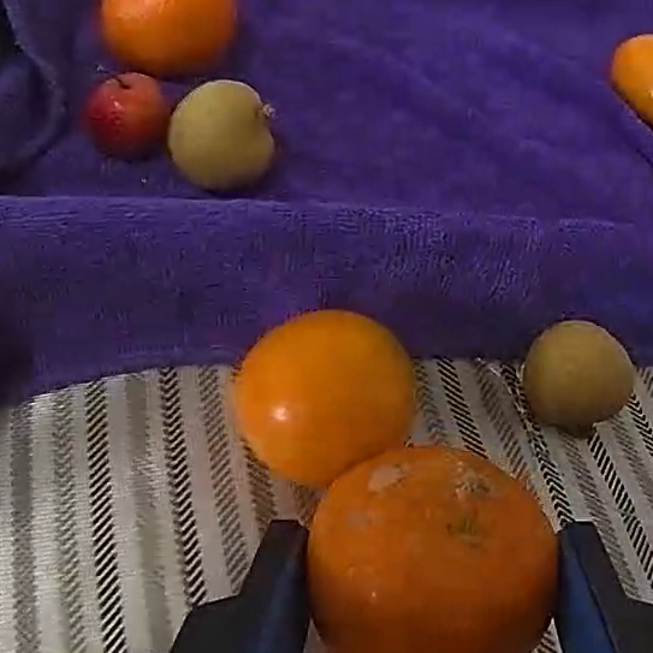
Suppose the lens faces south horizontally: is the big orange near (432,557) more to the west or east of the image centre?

West

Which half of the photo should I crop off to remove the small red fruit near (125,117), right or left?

Left

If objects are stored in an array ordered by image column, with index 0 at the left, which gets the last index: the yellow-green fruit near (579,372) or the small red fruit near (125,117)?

The yellow-green fruit

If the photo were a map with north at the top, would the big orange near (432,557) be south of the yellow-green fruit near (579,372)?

Yes

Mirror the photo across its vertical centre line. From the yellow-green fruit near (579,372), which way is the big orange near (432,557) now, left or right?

Right

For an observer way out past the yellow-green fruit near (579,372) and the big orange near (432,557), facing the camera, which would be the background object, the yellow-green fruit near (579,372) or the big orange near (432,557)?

The big orange

